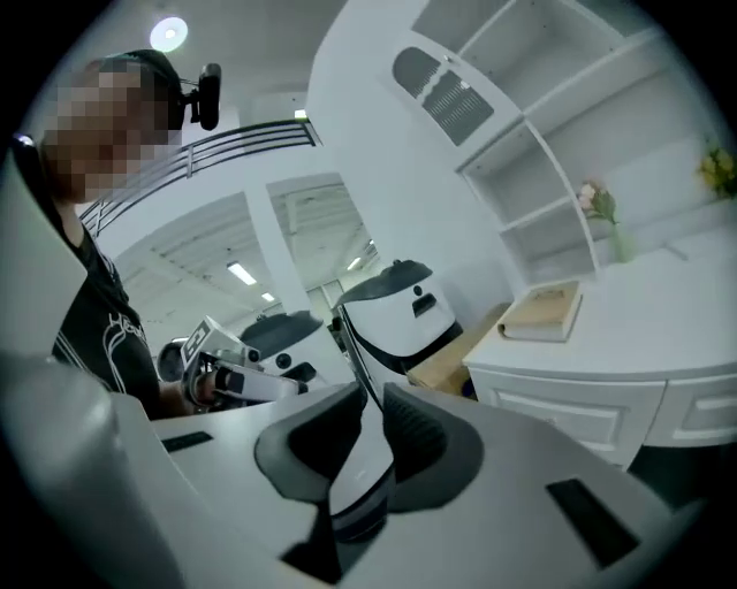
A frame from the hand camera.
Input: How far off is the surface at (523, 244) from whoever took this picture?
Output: I'd estimate 0.62 m.
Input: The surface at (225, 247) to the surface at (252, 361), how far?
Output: Approximately 3.01 m.
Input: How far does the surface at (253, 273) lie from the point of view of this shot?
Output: About 3.43 m.
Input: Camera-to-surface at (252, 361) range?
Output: 0.22 m, roughly.
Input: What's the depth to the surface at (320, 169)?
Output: Maybe 1.59 m.
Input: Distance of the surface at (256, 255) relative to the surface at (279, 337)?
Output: Around 3.06 m.
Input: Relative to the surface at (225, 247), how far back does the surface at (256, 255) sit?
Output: It's 0.69 m deeper.
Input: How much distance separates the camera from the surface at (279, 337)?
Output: Estimated at 0.59 m.
